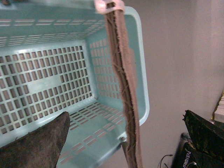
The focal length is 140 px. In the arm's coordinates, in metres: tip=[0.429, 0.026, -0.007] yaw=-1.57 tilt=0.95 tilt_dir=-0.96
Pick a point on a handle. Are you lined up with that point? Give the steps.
Handle: pixel (122, 80)
Where the gripper would land if it went straight down: (5, 88)
Error right in the image: about 0.019 m
Error up in the image: about 0.025 m
Image right, in the arm's axes = (cos(yaw), sin(yaw)) = (cos(-1.57), sin(-1.57)) = (0.001, -1.000)
Image up, in the arm's axes = (-sin(yaw), cos(yaw)) = (1.000, 0.001)
Move = error right * image right + error up * image up = 0.019 * (0.001, -1.000) + 0.025 * (1.000, 0.001) = (0.025, -0.019) m
Target = tip + move = (0.429, 0.026) + (0.025, -0.019) = (0.454, 0.007) m
Distance to move = sqrt(0.025^2 + (-0.019)^2) = 0.031 m
Lined up (within 0.02 m)? 0.031 >= 0.02, so no
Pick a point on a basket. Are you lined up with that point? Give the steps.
Basket: pixel (46, 83)
Where the gripper would land if it went straight down: (5, 88)
Error right in the image: about 0.086 m
Error up in the image: about 0.010 m
Image right, in the arm's axes = (cos(yaw), sin(yaw)) = (cos(-1.57), sin(-1.57)) = (0.001, -1.000)
Image up, in the arm's axes = (-sin(yaw), cos(yaw)) = (1.000, 0.001)
Move = error right * image right + error up * image up = 0.086 * (0.001, -1.000) + 0.010 * (1.000, 0.001) = (0.010, -0.086) m
Target = tip + move = (0.429, 0.026) + (0.010, -0.086) = (0.439, -0.060) m
Distance to move = sqrt(0.010^2 + (-0.086)^2) = 0.087 m
Lined up (within 0.02 m)? 0.087 >= 0.02, so no
